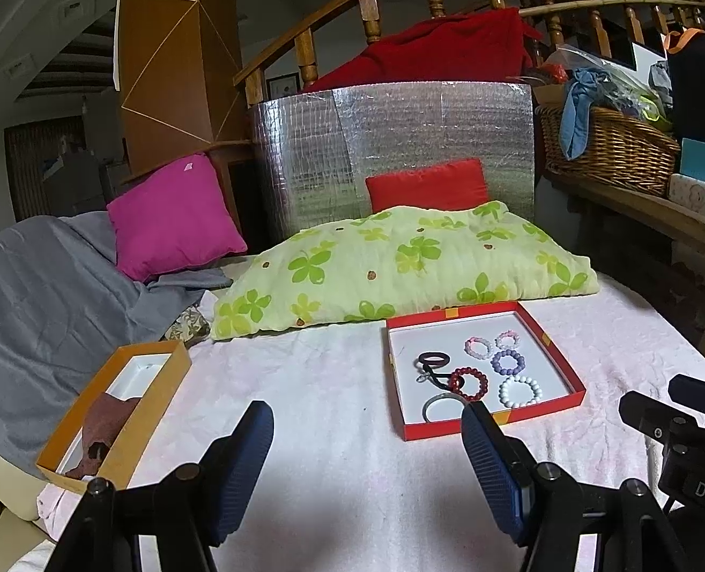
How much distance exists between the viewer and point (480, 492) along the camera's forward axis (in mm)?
293

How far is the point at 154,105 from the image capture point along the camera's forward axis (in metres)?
0.873

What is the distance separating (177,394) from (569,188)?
1269 mm

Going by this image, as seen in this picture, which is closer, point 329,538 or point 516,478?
point 516,478

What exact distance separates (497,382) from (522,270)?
302 mm

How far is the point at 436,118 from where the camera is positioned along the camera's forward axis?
1029 mm

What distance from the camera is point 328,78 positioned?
3.317 ft

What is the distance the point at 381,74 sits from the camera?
3.216ft

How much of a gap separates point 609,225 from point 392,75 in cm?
100.1

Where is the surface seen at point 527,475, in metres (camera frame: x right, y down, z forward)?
(0.046, 0.049, 0.067)

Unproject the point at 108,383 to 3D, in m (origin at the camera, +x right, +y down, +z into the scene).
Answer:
(-0.520, 0.187, 0.532)

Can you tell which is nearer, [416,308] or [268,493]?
[268,493]

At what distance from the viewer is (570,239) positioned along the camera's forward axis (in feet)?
3.699

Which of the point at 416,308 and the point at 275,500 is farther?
the point at 416,308

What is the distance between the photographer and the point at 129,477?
35.2 centimetres

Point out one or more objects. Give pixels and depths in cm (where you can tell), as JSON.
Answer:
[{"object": "green flowered pillow", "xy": [402, 269], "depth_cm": 66.1}, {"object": "grey bangle", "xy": [443, 406]}, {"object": "magenta cushion", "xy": [175, 216], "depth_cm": 83.3}, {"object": "orange box", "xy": [158, 408], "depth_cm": 47.8}, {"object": "red tray", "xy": [561, 363], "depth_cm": 42.6}, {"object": "wicker basket", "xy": [611, 149], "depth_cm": 61.4}]

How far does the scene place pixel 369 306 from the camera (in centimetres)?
65.2

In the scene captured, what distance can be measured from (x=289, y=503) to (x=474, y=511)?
8.39 inches
